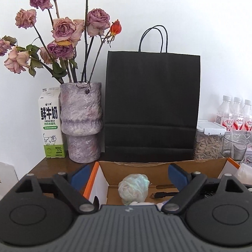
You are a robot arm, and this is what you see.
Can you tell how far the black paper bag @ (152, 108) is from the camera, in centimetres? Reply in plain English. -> Around 37.3 cm.
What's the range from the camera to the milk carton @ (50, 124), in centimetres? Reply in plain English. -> That's 41.6 cm.
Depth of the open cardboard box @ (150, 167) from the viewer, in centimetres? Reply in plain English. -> Depth: 30.1 cm.
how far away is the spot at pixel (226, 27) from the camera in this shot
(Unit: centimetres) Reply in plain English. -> Close to 37.1 cm.
